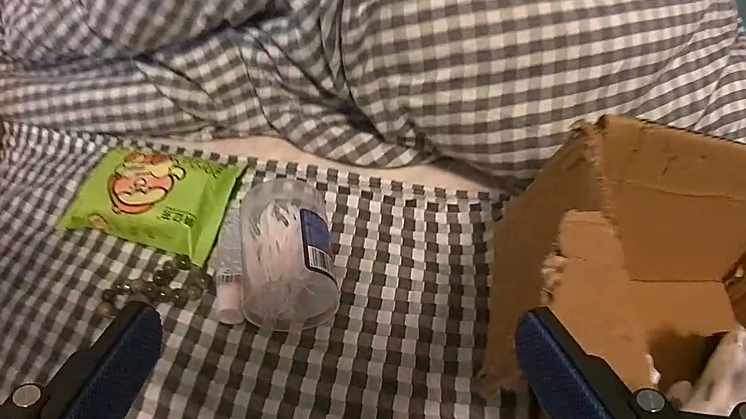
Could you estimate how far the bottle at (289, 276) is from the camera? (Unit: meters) The depth is 0.257 m.
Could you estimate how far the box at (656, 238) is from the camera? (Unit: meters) The depth is 0.243 m.
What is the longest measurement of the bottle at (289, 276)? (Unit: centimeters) Somewhere around 10.3 cm.
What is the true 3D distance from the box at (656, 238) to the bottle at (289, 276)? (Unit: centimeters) 26.0 cm
